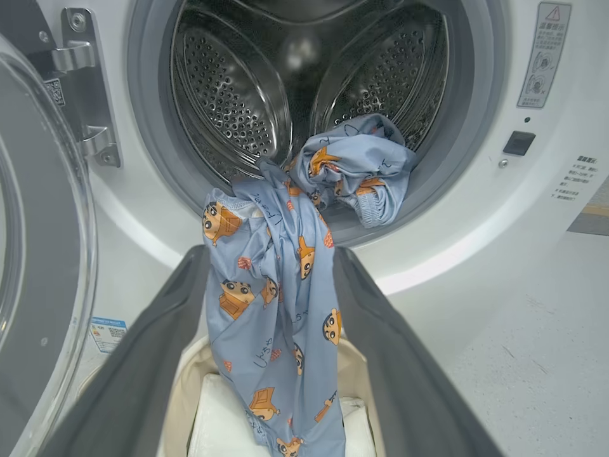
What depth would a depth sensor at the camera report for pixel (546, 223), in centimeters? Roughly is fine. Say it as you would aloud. Thirty-four centimetres
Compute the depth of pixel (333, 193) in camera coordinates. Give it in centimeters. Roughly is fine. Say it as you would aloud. Thirty-nine centimetres
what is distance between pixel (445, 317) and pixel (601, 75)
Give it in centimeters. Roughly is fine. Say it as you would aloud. Thirty-two centimetres
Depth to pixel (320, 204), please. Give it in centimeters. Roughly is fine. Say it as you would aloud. Thirty-nine centimetres
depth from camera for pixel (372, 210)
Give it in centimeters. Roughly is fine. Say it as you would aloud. Thirty-four centimetres
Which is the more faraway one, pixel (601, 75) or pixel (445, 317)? Pixel (445, 317)
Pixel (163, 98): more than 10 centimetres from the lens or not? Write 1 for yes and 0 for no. 1
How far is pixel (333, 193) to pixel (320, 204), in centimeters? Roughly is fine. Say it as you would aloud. Two centimetres
